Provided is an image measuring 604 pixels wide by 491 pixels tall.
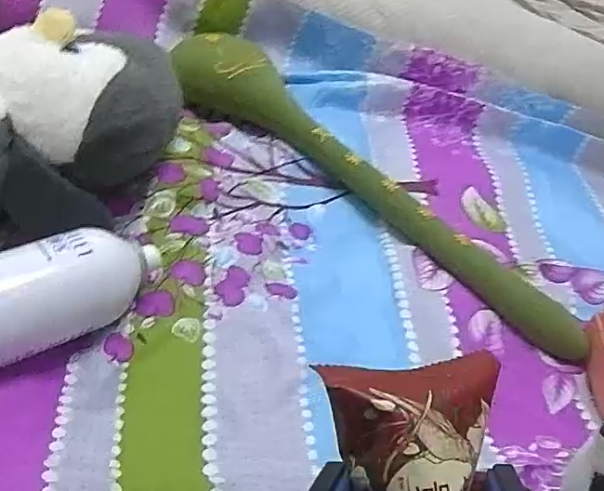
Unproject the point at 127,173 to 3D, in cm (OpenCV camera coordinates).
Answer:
(-12.1, -5.1, 47.1)

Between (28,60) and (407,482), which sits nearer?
(407,482)

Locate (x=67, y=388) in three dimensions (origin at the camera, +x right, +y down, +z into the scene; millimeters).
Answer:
(-136, 77, 378)

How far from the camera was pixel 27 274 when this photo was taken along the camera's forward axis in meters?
0.366

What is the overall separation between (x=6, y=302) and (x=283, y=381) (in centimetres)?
16.7

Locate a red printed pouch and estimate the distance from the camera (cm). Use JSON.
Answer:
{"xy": [416, 479], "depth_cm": 13.6}

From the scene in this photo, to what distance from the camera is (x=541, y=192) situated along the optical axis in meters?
0.654

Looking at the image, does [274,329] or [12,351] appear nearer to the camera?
[12,351]

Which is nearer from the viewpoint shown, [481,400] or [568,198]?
[481,400]

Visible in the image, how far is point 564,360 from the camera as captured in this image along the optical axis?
481mm

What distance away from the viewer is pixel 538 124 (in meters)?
0.692

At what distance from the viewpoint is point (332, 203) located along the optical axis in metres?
0.562

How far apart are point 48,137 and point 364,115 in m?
0.337

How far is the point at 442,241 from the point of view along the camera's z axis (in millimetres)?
524

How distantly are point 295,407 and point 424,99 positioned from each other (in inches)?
15.64

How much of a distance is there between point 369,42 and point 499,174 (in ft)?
0.637

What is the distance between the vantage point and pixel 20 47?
0.429 m

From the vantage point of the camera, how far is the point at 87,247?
393 millimetres
